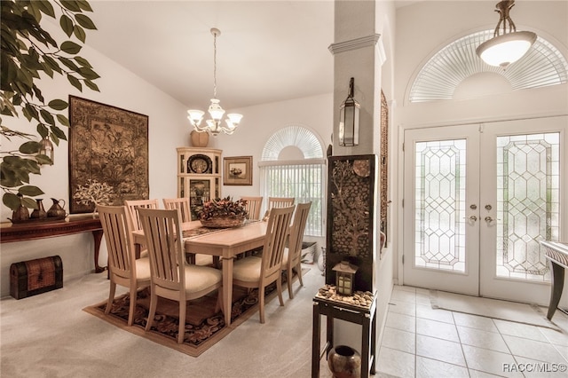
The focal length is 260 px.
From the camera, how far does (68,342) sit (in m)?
2.15

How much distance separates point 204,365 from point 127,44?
4.18 metres

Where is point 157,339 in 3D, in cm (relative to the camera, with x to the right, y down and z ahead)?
(-106, 126, 218)

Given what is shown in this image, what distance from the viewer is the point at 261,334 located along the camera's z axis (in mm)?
2277

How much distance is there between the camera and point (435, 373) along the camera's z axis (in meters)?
1.87

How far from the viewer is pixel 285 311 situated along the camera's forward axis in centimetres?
271

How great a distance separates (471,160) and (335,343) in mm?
2656

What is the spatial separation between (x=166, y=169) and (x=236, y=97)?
1942 mm

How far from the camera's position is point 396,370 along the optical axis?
6.21 ft

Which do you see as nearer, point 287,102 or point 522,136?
point 522,136

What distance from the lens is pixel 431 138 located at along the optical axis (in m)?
3.28

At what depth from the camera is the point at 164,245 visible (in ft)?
6.98

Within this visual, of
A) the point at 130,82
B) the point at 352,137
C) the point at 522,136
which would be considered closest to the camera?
the point at 352,137

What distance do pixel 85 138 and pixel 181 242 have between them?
2973mm

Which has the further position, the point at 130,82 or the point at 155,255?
the point at 130,82

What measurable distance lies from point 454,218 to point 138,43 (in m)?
4.86

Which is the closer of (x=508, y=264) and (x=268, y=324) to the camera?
(x=268, y=324)

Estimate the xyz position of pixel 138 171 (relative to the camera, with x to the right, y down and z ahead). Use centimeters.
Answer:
(-252, -30, 454)

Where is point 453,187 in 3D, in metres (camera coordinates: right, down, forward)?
(2.09, -0.02, 3.22)

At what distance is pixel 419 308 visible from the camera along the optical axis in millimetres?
2818

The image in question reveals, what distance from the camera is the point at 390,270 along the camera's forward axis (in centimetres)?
309

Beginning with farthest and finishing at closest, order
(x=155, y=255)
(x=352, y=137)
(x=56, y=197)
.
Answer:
1. (x=56, y=197)
2. (x=155, y=255)
3. (x=352, y=137)

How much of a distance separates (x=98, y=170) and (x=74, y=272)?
150 cm
